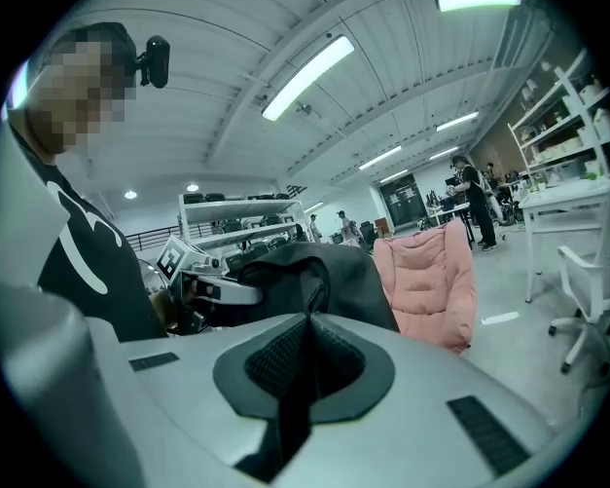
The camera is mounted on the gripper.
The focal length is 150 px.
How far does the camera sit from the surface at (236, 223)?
about 205.5 centimeters
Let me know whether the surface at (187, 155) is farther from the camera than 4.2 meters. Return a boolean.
false
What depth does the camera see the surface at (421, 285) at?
about 76.4 centimeters
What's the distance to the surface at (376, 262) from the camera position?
about 99.7 centimeters
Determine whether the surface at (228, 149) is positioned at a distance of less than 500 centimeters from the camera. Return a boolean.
true
